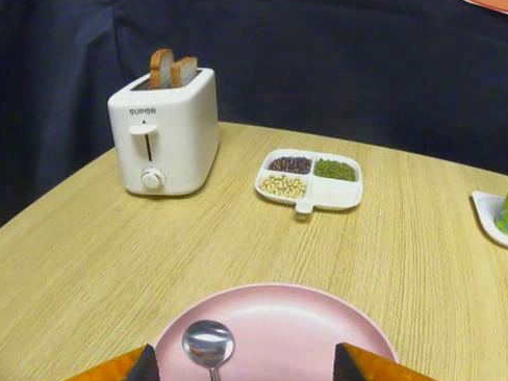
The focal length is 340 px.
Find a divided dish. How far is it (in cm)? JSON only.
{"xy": [310, 179], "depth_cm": 49.4}
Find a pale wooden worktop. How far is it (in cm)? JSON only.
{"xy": [72, 275], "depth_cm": 33.8}
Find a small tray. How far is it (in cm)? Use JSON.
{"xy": [496, 228], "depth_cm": 40.4}
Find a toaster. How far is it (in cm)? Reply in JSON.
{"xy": [163, 132], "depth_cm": 40.3}
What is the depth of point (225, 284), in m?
0.339
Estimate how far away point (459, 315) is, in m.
0.290
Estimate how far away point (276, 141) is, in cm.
65.3
